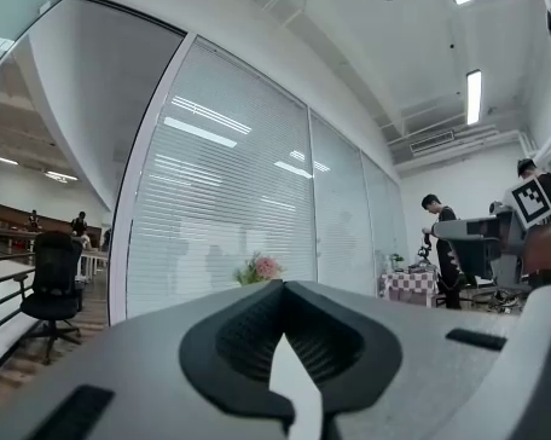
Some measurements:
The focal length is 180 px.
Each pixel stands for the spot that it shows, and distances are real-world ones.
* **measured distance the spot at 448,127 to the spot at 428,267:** 2.90 m
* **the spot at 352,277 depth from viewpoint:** 1.55 m
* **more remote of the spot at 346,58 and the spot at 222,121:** the spot at 346,58
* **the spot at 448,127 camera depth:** 2.42 m
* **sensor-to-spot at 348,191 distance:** 1.71 m
